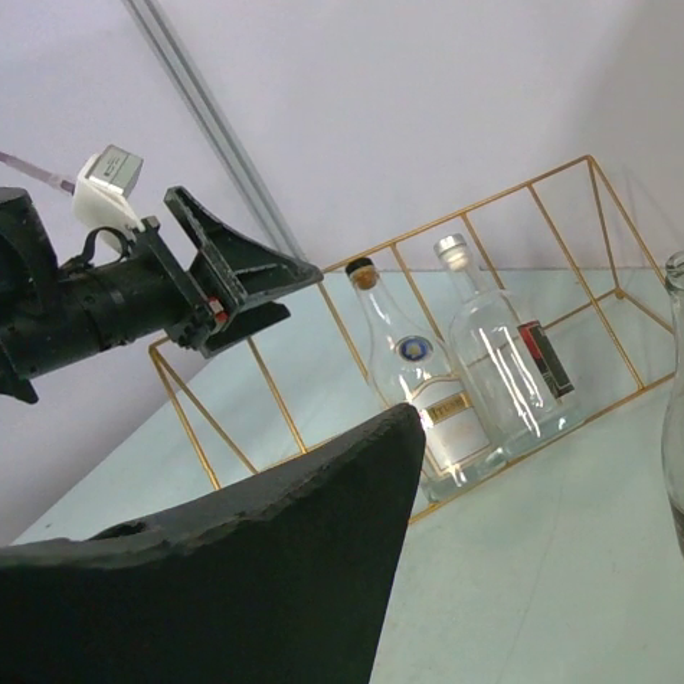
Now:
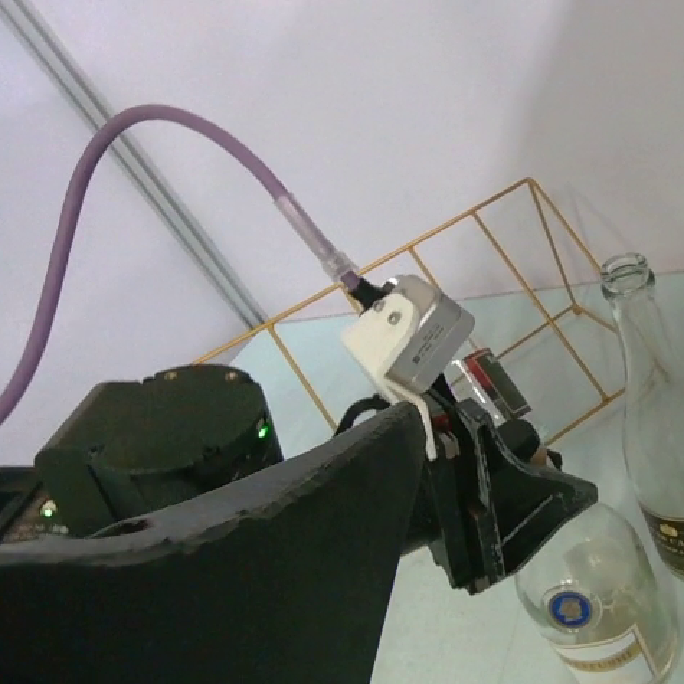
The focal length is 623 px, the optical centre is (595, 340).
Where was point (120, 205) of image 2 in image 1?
[179, 135]
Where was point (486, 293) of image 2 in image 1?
[532, 266]
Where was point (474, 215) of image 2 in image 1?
[530, 187]
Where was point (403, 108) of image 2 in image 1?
[469, 71]
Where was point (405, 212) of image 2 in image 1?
[458, 176]
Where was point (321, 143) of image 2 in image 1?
[383, 97]
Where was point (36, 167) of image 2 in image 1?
[106, 94]
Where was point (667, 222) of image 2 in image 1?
out of view
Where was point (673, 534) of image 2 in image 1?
out of view
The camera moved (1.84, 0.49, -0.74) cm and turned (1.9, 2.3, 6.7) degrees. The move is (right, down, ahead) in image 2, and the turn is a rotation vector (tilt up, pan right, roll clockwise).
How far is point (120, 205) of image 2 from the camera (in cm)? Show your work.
Same point in image 1: (179, 135)
Lens distortion: too large to triangulate
Depth by eye ≈ 94.7 cm
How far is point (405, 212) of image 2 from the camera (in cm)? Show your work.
Same point in image 1: (458, 176)
Lens distortion: small
Without the rotation = (458, 176) rotated by (-1.9, -2.3, -6.7) degrees = (416, 215)
Shift in x = 416 - 405 = 11 px
Pixels from centre = 416 - 595 = -179 px
Depth = (focal length * move right - pixels from centre * move ahead) / shift = (623 * 1.84 - (-179) * (-0.74)) / 11 = (1146.32 - 132.46) / 11 = 1013.86 / 11 = 92.2 cm
